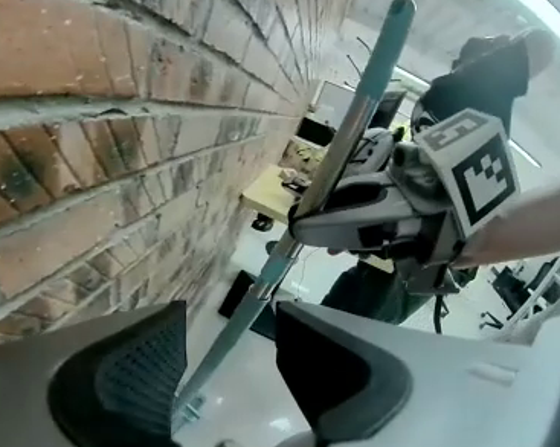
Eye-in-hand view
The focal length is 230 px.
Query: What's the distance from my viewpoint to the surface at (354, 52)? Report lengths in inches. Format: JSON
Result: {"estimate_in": 137.4}
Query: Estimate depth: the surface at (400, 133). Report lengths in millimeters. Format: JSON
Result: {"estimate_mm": 960}
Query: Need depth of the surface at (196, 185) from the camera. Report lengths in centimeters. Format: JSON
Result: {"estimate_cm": 32.9}
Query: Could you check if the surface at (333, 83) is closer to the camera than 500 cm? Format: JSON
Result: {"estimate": true}
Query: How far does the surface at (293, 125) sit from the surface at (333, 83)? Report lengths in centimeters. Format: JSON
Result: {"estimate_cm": 243.5}
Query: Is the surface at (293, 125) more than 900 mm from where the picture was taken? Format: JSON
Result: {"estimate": true}
